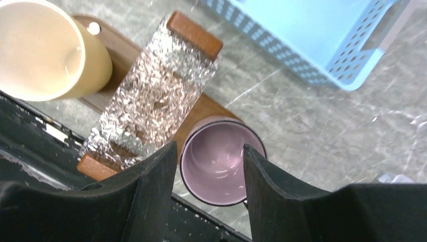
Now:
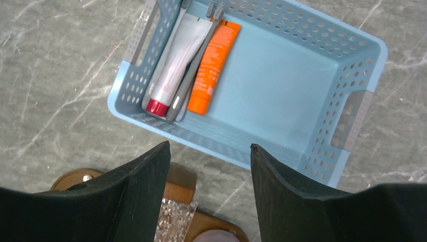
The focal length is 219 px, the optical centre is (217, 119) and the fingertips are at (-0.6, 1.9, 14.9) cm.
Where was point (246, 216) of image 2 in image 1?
[253, 119]
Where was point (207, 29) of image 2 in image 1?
out of view
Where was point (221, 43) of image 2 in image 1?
out of view
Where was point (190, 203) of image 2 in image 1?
[214, 60]
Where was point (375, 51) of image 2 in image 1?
out of view
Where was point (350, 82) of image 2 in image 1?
out of view
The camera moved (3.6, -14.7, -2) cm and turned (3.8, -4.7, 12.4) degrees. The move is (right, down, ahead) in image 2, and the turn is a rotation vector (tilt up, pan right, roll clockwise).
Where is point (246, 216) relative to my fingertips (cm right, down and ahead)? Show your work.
Match in image 1: (253, 119)
Lens distortion: small
Corrected for the turn = (253, 119) rotated by (-3.8, 4.7, -12.4) degrees = (272, 124)
Parallax in y = 124 - 216 = -92 px
Pixels from centre = 124 - 119 = 5 px
Depth = (focal length * move down - pixels from centre * move ahead) / parallax = (219 * (-14.7) - 5 * (-2)) / (-92) = (-3219.3 - (-10)) / (-92) = -3209.3 / (-92) = 34.9 cm
Right of the camera = (x - centre x) * depth / focal length = (246 - 217) * 34.9 / 219 = 4.6 cm
Down from the camera = (y - centre y) * depth / focal length = (216 - 119) * 34.9 / 219 = 15.5 cm
Offset = (right, down, depth) - fingertips = (4.6, 15.5, 34.9) - (-0.6, 1.9, 14.9) = (5.2, 13.6, 20.0) cm
If I closed now, would that point be between the fingertips? no
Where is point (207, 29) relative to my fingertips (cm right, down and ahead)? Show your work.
Match in image 1: out of view, so can't triangulate
Estimated depth ~ 32.5 cm
Right of the camera = (x - centre x) * depth / focal length = (207 - 217) * 32.5 / 219 = -1.5 cm
Down from the camera = (y - centre y) * depth / focal length = (29 - 119) * 32.5 / 219 = -13.4 cm
Offset = (right, down, depth) - fingertips = (-1.5, -13.4, 32.5) - (-0.6, 1.9, 14.9) = (-0.9, -15.3, 17.6) cm
If I closed now, would that point be between the fingertips? no
